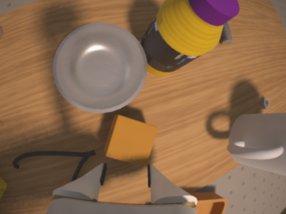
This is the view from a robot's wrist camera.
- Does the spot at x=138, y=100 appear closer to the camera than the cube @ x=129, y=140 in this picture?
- nope
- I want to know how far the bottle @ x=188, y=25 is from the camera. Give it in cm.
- 9.1 centimetres from the camera.
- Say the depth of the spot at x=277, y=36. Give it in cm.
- Its depth is about 25.4 centimetres.
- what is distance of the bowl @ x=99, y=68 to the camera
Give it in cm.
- It's 15.6 centimetres away.
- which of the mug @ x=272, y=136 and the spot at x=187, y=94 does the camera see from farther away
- The spot at x=187, y=94 is further.
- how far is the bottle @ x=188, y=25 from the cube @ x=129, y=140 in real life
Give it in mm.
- Looks like 93 millimetres.
